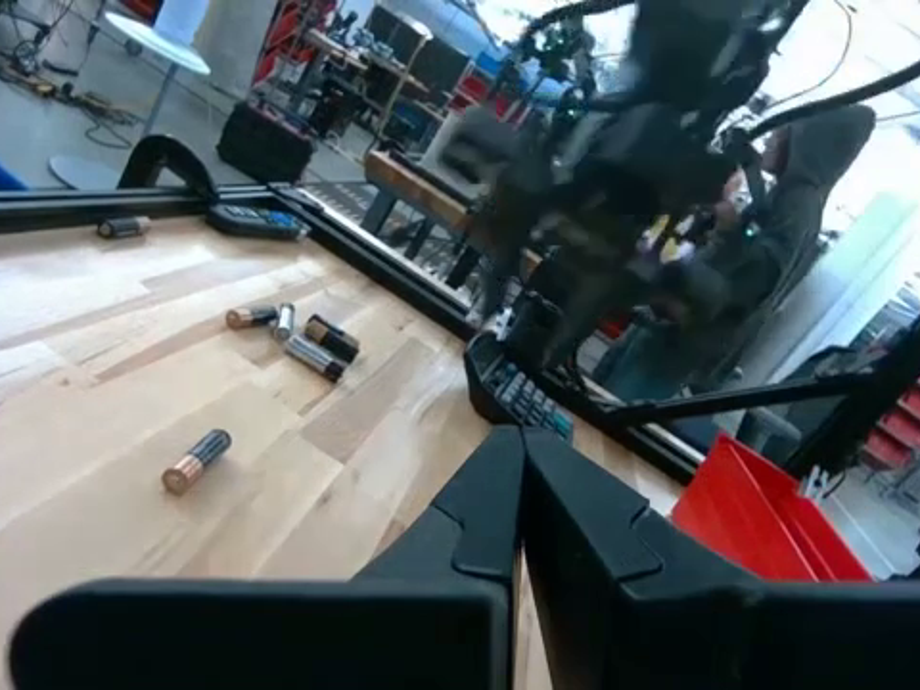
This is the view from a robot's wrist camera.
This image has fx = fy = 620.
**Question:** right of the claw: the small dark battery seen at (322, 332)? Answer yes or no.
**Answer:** No

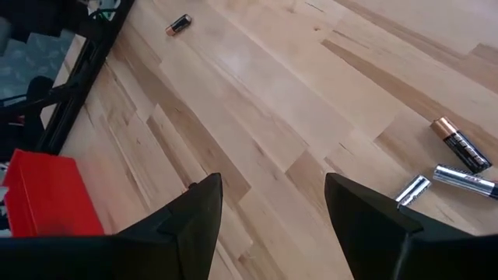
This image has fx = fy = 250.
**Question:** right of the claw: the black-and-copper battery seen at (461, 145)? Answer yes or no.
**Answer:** Yes

